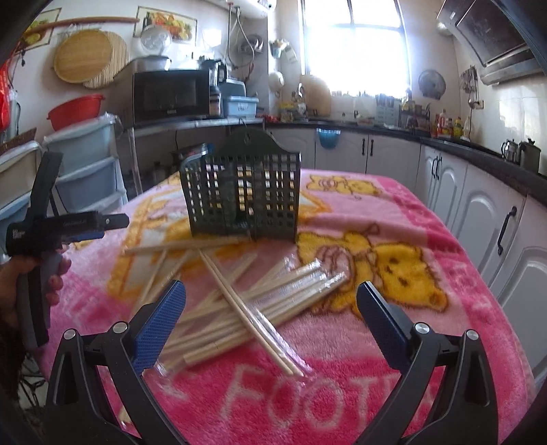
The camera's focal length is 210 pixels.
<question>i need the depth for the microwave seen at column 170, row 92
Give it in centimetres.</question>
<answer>75.1 centimetres.</answer>
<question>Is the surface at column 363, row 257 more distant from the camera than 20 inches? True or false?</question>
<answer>False.</answer>
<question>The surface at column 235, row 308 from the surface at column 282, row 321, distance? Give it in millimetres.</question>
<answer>46 millimetres.</answer>
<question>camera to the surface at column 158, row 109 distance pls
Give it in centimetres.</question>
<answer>74.4 centimetres.</answer>
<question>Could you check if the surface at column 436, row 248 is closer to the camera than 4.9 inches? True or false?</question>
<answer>False.</answer>
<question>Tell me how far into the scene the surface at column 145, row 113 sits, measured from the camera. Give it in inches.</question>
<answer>28.0 inches.</answer>
